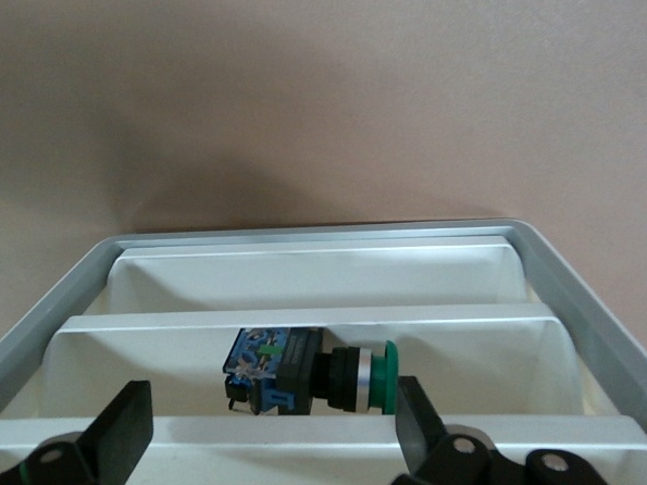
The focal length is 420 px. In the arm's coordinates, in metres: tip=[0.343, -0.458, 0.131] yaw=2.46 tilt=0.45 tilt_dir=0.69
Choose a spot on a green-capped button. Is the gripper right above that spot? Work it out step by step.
Green-capped button: pixel (310, 370)
Going straight down, the gripper lands at: (275, 388)
Error right in the image ≈ 0.012 m
Error up in the image ≈ -0.012 m (measured in the arm's xy plane; from this camera angle, the point appears above the landing spot)
Image right, in the arm's axes = (cos(yaw), sin(yaw)) = (cos(2.46), sin(2.46)) = (-0.777, 0.630)
Image up, in the arm's axes = (-sin(yaw), cos(yaw)) = (-0.630, -0.777)
Move = error right × image right + error up × image up = 0.012 × (-0.777, 0.630) + (-0.012) × (-0.630, -0.777) = (-0.002, 0.017) m
Target = tip + move = (0.343, -0.458) + (-0.002, 0.017) = (0.341, -0.441) m
Distance to move = √((-0.002)² + 0.017²) = 0.017 m
Lined up (within 0.02 m)? 0.017 < 0.02, so yes
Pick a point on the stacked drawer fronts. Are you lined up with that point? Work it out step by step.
Stacked drawer fronts: pixel (310, 280)
Going straight down, the gripper lands at: (275, 388)
Error right in the image ≈ 0.006 m
Error up in the image ≈ -0.028 m (measured in the arm's xy plane; from this camera angle, the point appears above the landing spot)
Image right, in the arm's axes = (cos(yaw), sin(yaw)) = (cos(2.46), sin(2.46)) = (-0.777, 0.630)
Image up, in the arm's axes = (-sin(yaw), cos(yaw)) = (-0.630, -0.777)
Move = error right × image right + error up × image up = 0.006 × (-0.777, 0.630) + (-0.028) × (-0.630, -0.777) = (0.013, 0.026) m
Target = tip + move = (0.343, -0.458) + (0.013, 0.026) = (0.356, -0.432) m
Distance to move = √(0.013² + 0.026²) = 0.029 m
Lined up (within 0.02 m)? 0.029 ≥ 0.02, so no
